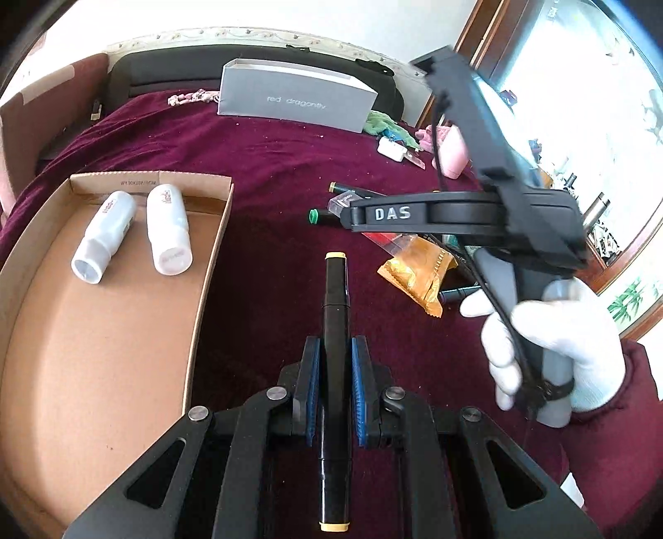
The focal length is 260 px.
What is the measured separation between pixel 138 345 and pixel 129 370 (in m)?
0.02

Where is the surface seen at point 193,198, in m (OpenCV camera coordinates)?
(-0.121, -0.071, 0.190)

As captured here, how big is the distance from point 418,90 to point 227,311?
191.1 centimetres

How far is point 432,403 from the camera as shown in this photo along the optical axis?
162 millimetres

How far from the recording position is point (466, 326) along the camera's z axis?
0.22m

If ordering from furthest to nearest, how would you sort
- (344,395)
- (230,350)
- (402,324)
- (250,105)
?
(250,105) → (402,324) → (230,350) → (344,395)

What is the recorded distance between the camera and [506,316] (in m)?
0.12

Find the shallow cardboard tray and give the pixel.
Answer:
(206, 265)

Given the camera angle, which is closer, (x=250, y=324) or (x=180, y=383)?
(x=180, y=383)

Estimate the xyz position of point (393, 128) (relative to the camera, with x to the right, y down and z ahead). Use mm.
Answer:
(138, -347, 496)

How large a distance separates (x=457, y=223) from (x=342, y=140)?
0.37 metres

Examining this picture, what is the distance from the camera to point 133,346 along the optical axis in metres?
0.12

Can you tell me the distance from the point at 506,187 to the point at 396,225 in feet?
0.19

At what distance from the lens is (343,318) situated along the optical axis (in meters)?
0.12

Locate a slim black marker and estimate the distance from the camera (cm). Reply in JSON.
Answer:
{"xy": [335, 331], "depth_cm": 11.8}

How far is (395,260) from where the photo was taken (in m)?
0.21

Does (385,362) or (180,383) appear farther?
(385,362)

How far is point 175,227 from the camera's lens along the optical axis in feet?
0.48

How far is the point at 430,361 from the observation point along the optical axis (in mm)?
184
